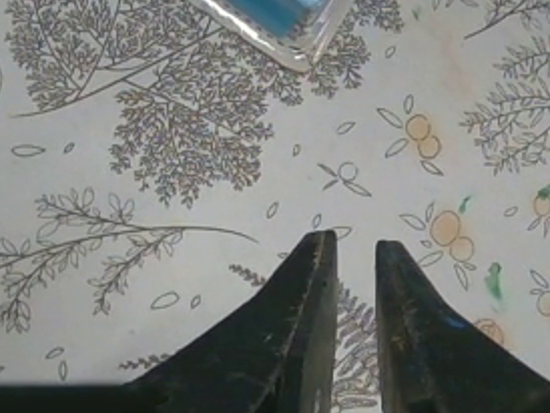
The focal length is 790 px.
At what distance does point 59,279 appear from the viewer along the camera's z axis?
0.773ft

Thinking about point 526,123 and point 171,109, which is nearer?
point 171,109

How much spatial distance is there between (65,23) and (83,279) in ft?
0.251

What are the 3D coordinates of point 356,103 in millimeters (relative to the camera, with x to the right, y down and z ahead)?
(28, -35, 267)

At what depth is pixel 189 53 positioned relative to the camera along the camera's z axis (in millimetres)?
251

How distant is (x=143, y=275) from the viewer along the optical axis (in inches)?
9.55

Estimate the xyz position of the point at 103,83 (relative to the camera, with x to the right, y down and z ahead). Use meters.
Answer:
(-0.051, -0.037, 0.243)

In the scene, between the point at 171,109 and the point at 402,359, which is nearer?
the point at 402,359

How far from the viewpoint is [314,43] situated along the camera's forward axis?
26.4 cm

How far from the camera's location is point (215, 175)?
0.823 ft

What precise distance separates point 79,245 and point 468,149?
0.449 ft

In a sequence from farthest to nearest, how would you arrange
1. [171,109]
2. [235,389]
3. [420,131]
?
[420,131], [171,109], [235,389]

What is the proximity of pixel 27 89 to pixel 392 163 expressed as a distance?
0.390ft

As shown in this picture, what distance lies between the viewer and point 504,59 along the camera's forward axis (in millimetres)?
287

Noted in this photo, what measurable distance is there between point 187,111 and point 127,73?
0.070 ft

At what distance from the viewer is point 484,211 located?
28.0cm

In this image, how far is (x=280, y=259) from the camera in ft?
0.838

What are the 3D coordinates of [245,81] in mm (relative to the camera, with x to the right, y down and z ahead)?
(-9, -41, 256)

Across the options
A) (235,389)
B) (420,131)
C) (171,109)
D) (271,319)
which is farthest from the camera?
(420,131)

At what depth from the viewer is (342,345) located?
0.260 m

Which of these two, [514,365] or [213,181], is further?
[213,181]

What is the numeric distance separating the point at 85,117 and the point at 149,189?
29 millimetres
